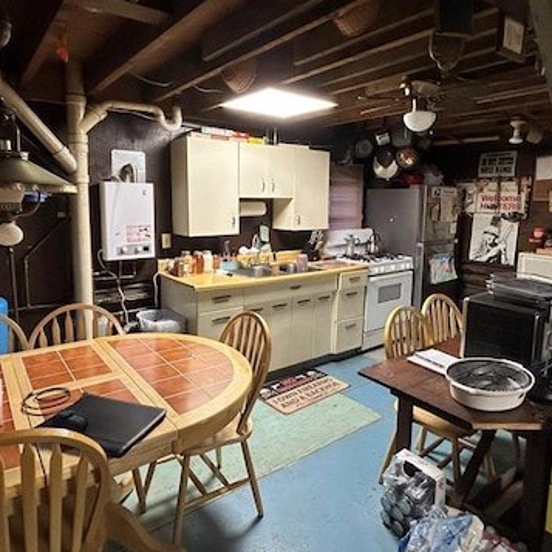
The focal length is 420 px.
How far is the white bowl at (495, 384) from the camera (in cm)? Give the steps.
Edge pixels: (446, 380), (535, 380)
True size ≈ 36.0 cm
Size in pixels = 535 - 446 = 89 px
Depth = focal length × true size / size in pixels = 420 × 36.0 / 89 = 169.9 cm
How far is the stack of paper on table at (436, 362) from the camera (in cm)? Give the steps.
Edge pixels: (407, 357), (446, 372)
True size ≈ 21.1 cm
Size in pixels = √((446 - 407)² + (372 - 357)²) = 42 px
Depth = focal length × true size / size in pixels = 420 × 21.1 / 42 = 211.0 cm
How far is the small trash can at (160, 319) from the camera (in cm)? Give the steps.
Edge pixels: (136, 319), (186, 321)
True size ≈ 37.0 cm
Size in pixels = √((186 - 136)² + (321 - 319)²) = 50 px
Depth = focal length × true size / size in pixels = 420 × 37.0 / 50 = 310.8 cm
